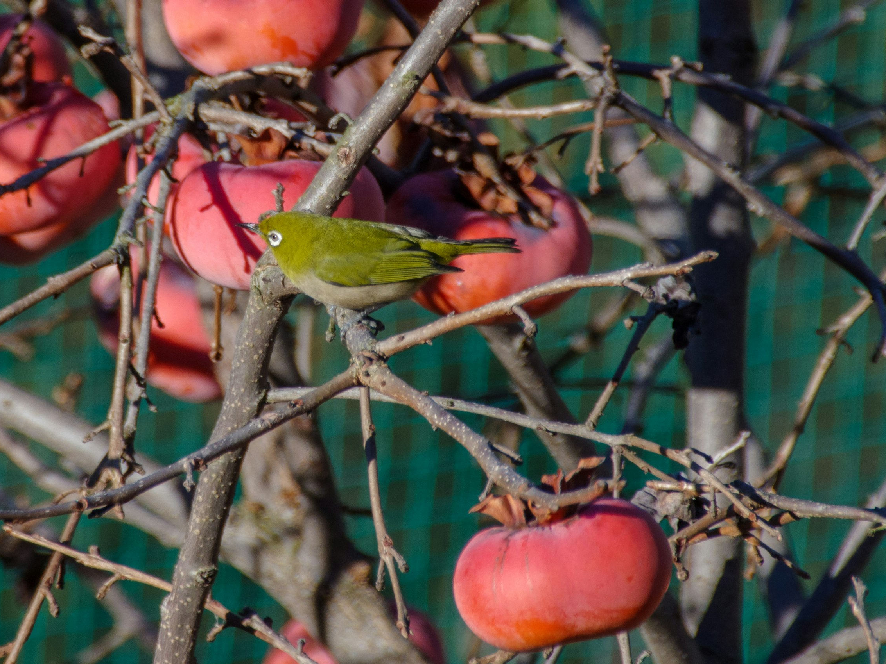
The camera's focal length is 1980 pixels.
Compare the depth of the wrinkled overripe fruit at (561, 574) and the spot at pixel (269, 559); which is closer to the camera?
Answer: wrinkled overripe fruit at (561, 574)
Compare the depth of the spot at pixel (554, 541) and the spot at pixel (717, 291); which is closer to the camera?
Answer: spot at pixel (554, 541)
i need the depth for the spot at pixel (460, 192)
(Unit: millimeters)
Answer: 808
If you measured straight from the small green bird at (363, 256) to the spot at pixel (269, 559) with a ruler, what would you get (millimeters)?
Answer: 200
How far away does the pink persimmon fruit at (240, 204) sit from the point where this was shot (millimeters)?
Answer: 759
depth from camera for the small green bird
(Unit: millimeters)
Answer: 786
